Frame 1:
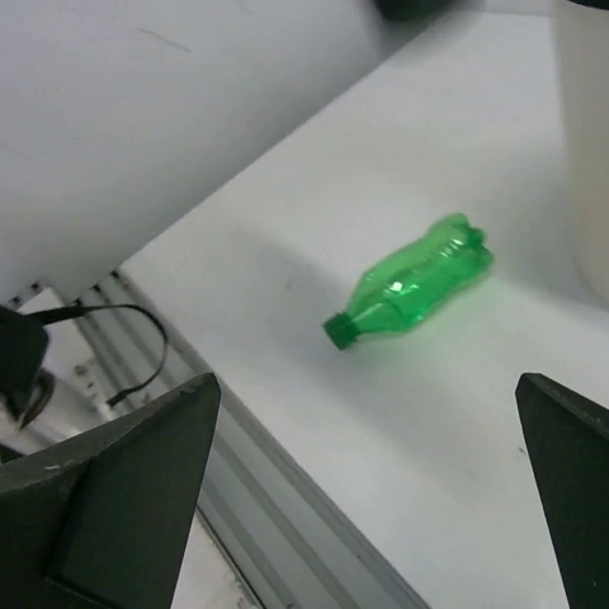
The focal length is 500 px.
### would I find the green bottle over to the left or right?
Right.

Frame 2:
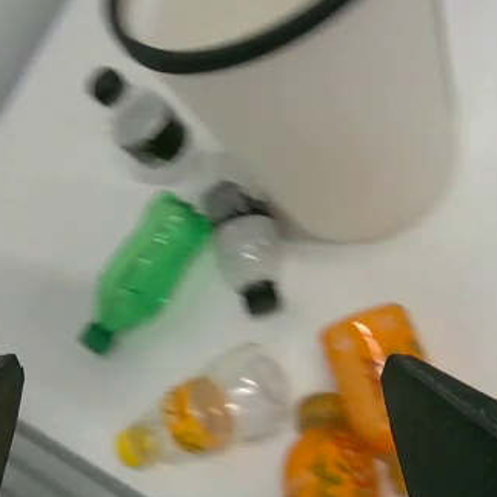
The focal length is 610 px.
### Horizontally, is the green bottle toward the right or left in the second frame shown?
Left.

